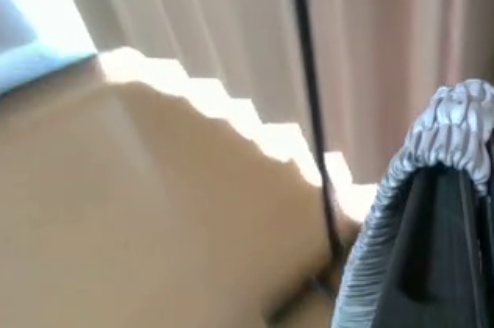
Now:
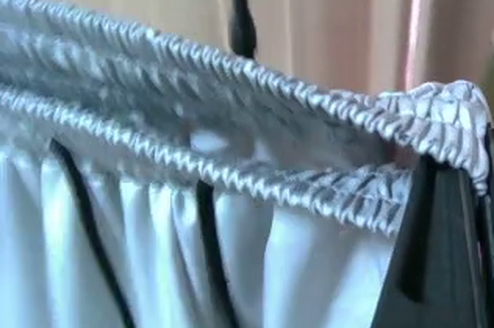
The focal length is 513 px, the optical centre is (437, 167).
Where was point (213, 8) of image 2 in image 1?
out of view
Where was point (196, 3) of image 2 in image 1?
out of view
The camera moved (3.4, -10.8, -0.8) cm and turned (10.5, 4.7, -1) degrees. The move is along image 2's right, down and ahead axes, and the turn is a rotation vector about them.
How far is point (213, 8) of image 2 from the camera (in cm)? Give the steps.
In image 1: out of view, so can't triangulate
Depth by eye ~ 80.7 cm
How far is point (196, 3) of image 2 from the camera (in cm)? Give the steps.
In image 1: out of view, so can't triangulate
Depth by eye ~ 82.1 cm
